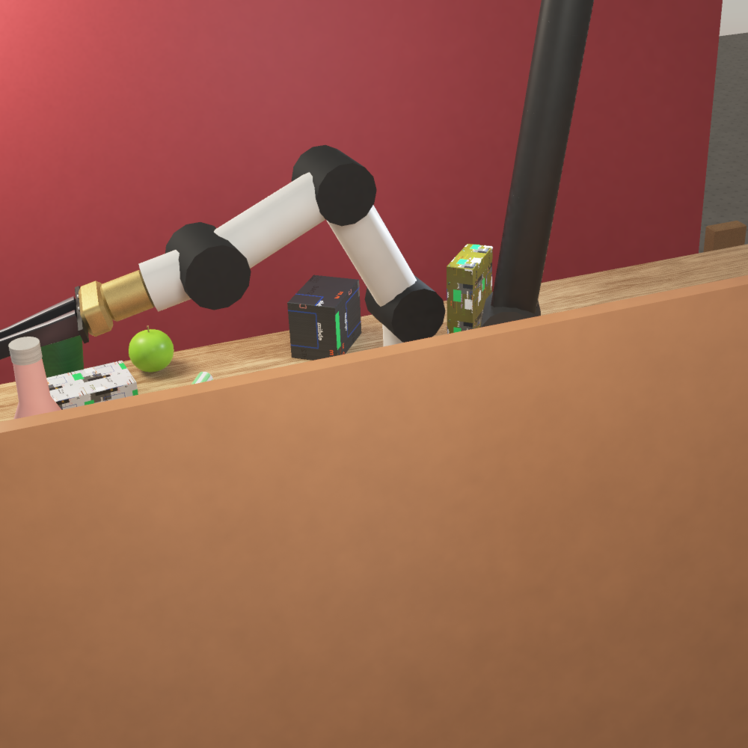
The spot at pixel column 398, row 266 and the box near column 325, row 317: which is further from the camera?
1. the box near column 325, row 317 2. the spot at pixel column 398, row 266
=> 1
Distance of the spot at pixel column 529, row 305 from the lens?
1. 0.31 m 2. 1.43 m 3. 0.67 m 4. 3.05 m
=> 2
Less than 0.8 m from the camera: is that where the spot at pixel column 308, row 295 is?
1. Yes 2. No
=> 2
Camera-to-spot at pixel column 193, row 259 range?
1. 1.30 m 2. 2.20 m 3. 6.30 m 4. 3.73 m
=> 1
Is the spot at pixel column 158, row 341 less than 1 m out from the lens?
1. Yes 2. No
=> 2
